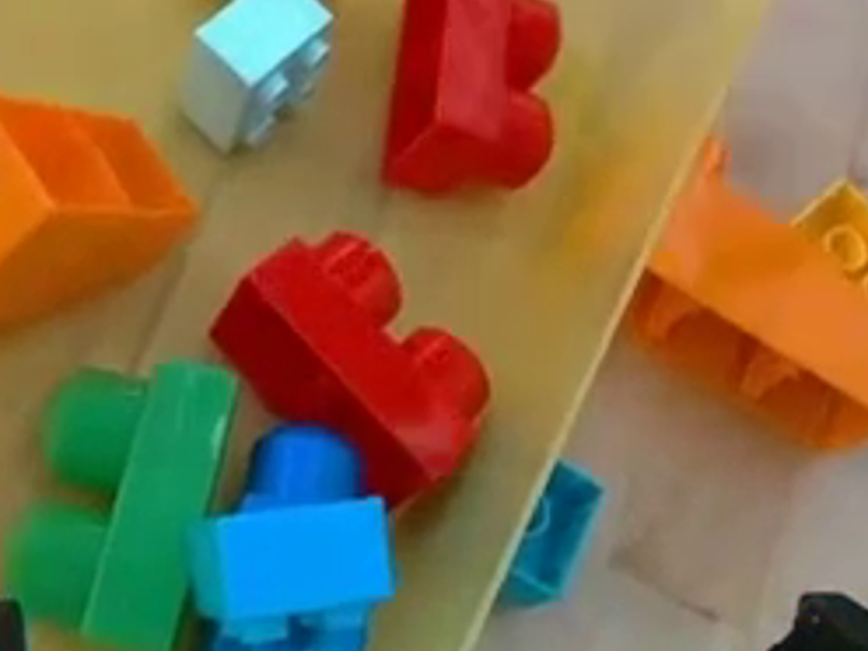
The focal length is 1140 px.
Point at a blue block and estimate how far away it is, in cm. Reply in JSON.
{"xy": [264, 43], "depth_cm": 27.5}
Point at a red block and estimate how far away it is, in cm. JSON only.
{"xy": [348, 379], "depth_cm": 25.5}
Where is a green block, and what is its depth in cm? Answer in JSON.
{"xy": [131, 432], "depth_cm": 24.6}
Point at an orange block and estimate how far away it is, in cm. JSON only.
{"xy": [29, 211], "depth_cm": 22.4}
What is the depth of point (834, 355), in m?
0.294
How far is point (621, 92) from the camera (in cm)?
33.4
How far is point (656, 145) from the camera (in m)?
0.287
